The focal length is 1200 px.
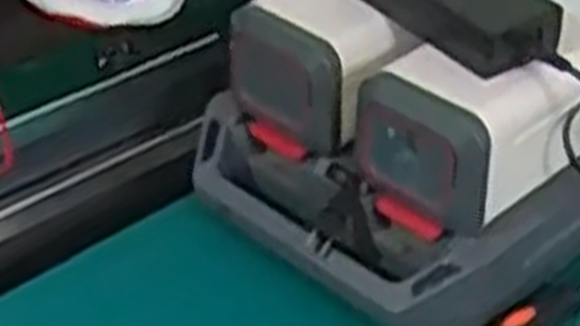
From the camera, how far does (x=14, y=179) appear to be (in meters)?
0.946

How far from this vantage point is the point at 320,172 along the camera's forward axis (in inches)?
35.23

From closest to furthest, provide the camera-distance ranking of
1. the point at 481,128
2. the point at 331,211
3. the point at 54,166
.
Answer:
the point at 481,128, the point at 331,211, the point at 54,166

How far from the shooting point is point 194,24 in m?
0.999

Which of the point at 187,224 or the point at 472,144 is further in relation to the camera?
the point at 187,224

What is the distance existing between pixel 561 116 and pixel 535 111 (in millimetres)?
33

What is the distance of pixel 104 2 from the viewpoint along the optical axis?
0.926 metres

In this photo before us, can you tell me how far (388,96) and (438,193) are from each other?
0.080 m

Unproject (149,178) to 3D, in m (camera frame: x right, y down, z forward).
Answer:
(-0.120, 0.013, 1.036)

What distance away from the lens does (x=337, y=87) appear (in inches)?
34.46

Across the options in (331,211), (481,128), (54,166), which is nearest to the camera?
(481,128)

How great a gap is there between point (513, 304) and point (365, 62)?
0.656 ft

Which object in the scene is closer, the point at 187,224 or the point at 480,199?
the point at 480,199

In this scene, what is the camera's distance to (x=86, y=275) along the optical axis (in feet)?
2.853

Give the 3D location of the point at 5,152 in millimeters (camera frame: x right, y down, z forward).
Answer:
(-217, -8, 922)

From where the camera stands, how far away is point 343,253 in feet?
2.765

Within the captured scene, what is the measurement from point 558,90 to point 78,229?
42.2 centimetres

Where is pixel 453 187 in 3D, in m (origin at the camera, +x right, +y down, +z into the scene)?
(0.109, 0.016, 0.806)

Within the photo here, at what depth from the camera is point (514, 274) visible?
82.4 centimetres

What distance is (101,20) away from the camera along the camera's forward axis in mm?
933

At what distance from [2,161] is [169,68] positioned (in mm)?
162

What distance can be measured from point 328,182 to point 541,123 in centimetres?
16.2

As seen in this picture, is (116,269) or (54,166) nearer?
(116,269)
